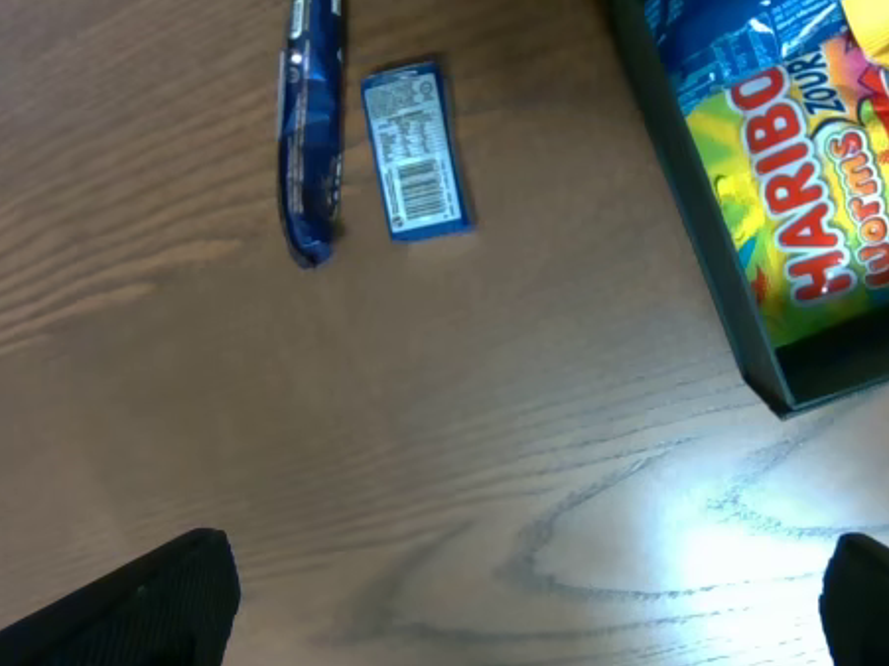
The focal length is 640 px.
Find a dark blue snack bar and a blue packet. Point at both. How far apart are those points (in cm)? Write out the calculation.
Dark blue snack bar: at (407, 93), depth ≈ 29.5 cm
Blue packet: at (310, 95), depth ≈ 30.1 cm
Difference across the image ≈ 4.7 cm
Depth difference = 30.1 − 29.5 = 0.6 cm
Distance = √(difference across the image² + depth difference²) = √(4.7² + 0.6²) = 4.7 cm
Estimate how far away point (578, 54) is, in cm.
30.3
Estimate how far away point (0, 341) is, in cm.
37.8
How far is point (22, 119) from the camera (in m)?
0.36
